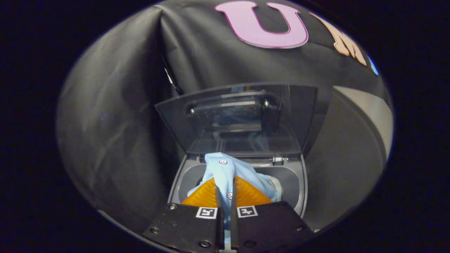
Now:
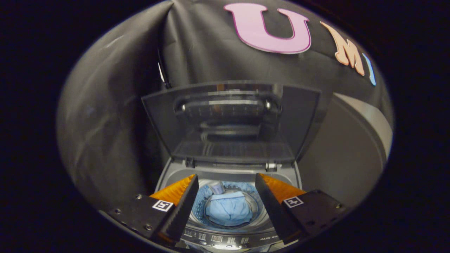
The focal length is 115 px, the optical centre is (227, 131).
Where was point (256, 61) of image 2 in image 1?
[258, 58]
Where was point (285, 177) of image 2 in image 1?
[292, 171]
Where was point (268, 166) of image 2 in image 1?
[274, 159]
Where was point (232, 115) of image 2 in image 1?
[236, 114]
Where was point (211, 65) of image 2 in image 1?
[216, 66]
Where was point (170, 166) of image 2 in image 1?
[186, 163]
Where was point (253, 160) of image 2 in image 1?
[261, 154]
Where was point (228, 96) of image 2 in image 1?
[229, 99]
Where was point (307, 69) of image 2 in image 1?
[310, 61]
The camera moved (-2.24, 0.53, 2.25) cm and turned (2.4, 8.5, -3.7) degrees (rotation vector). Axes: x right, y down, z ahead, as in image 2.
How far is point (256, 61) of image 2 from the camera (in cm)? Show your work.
Same point in image 1: (258, 58)
Lens distortion: too large to triangulate
Depth ≈ 31.7 cm
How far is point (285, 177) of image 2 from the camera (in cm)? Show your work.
Same point in image 1: (292, 171)
Lens distortion: too large to triangulate
Depth ≈ 22.1 cm
